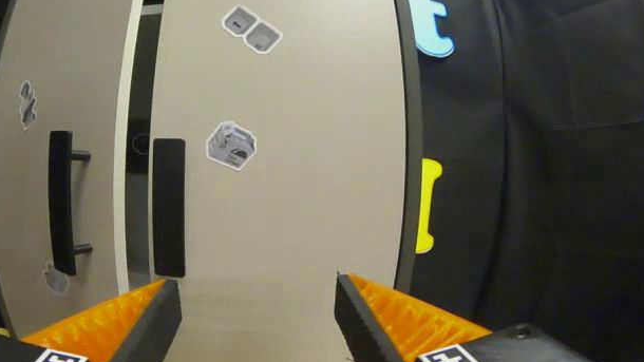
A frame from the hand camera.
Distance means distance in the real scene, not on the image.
Please give distance of the point at x=431, y=266 from the point at x=424, y=11. Tell me briefly.

Looks like 101.5cm.

So how far away from us is the point at x=391, y=278 in this picture? Tell me briefly.

It's about 32.0cm away.

Tell me whether the point at x=165, y=324 is closer to the camera than the point at x=368, y=37. Write 1 for yes and 0 for no.

1

Is the point at x=412, y=246 at a shallower depth than the point at x=431, y=266? Write 1 for yes and 0 for no.

1

Looking at this photo, what's the depth of the point at x=214, y=94? Tell me briefly.

The point at x=214, y=94 sits about 27.0cm away.

